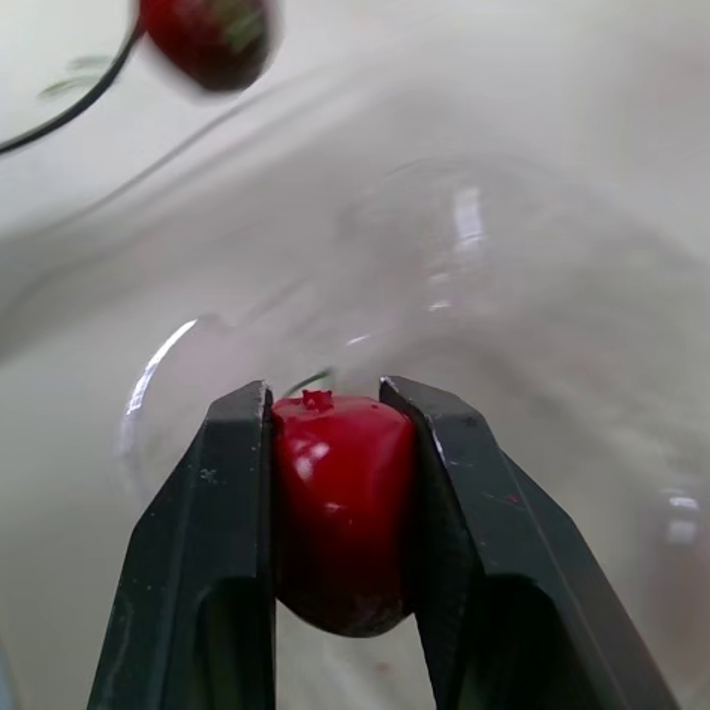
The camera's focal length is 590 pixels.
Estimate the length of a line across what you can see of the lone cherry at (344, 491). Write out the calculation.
Actual size ≈ 3.1 cm
Endpoints: (344, 397), (344, 635)
Size in pixels = 635 − 397 = 238 px
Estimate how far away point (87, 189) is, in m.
0.331
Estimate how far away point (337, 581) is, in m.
0.071
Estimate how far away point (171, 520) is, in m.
0.064
